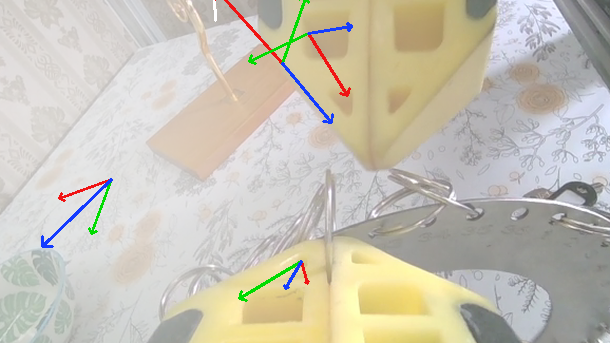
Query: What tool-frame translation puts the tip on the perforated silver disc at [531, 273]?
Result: Right by 7.2 cm; down by 4.4 cm; forward by 3.6 cm
